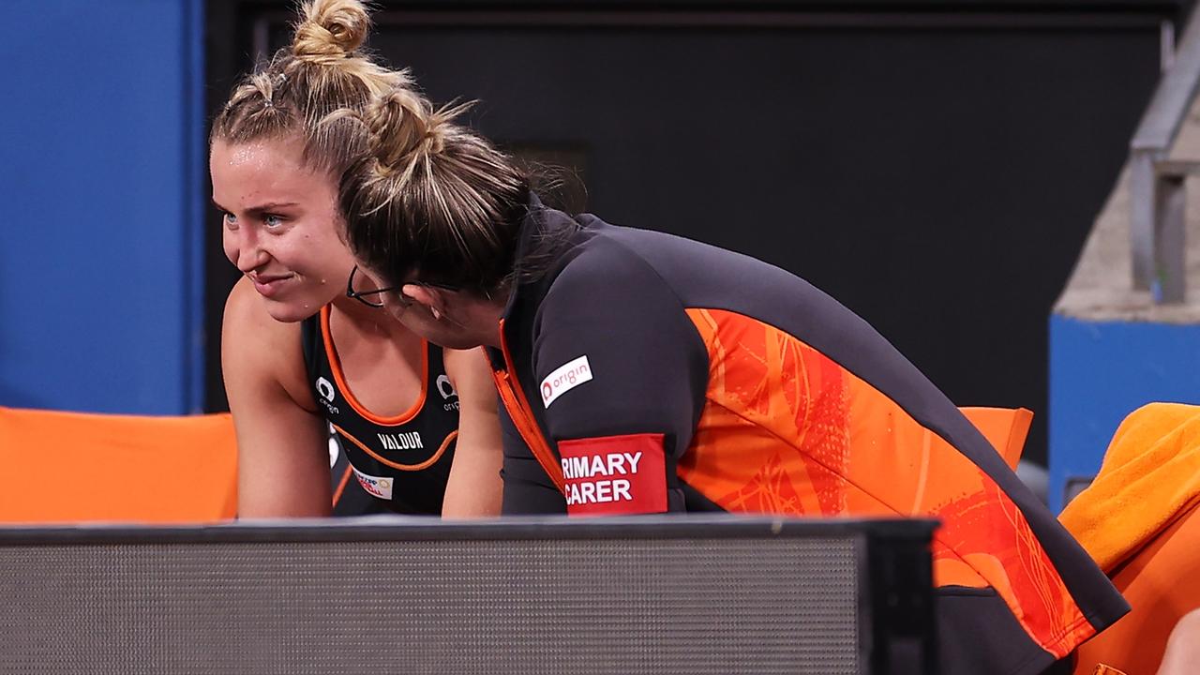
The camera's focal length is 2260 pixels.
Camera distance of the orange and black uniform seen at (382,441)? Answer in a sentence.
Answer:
I'd estimate 2.61 metres.
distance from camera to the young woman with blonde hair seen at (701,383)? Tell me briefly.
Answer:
Close to 2.05 metres.
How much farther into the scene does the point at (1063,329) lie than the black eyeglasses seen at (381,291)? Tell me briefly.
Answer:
Estimated 1.30 metres.
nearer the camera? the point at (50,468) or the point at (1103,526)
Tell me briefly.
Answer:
The point at (1103,526), it seems.
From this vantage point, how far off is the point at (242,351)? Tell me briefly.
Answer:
2.64 metres or so.
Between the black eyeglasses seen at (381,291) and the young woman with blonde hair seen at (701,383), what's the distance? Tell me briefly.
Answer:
0.32 metres
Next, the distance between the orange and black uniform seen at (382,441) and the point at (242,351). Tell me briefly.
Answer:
About 0.20 metres apart.
